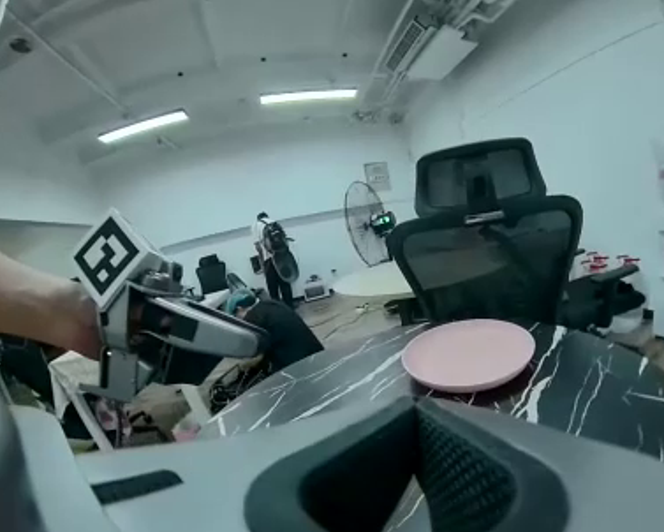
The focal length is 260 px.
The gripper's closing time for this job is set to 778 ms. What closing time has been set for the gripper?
778 ms
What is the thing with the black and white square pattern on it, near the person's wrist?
It is a cube-like marker block attached to a hand-held gripper.
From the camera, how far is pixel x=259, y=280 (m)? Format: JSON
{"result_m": 4.82}
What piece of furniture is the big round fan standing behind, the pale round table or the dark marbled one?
The pale round table
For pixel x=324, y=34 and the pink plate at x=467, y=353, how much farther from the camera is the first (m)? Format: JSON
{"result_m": 2.30}
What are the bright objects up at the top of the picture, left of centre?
They are long strip lights on the ceiling.
